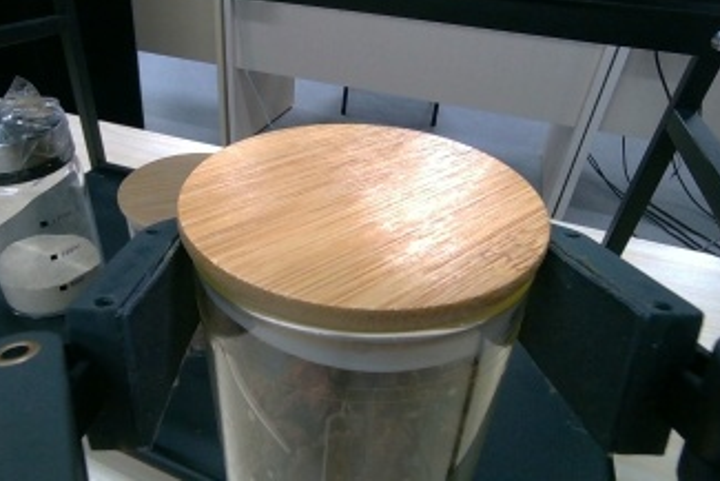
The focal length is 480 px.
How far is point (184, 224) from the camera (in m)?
0.07
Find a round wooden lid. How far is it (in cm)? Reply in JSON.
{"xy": [364, 229], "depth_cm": 6.8}
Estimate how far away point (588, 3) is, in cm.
22.0
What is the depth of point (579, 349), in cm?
7.3
